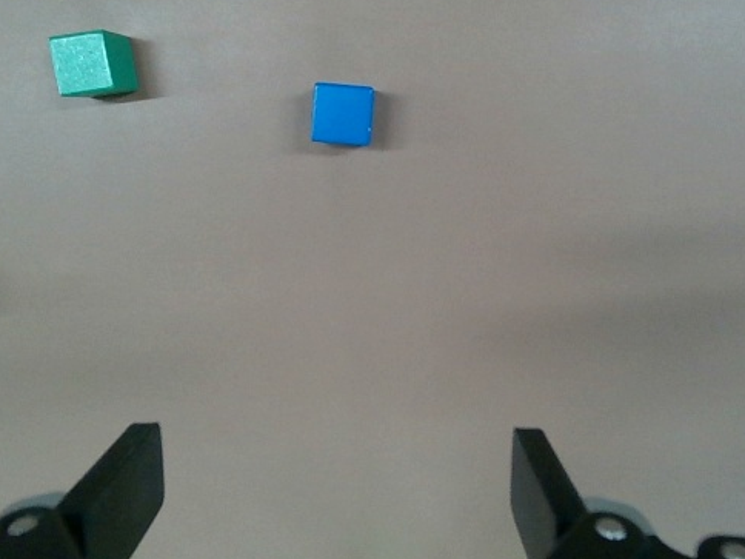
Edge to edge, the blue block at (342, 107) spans 5cm.
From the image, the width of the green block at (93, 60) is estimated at 7cm.
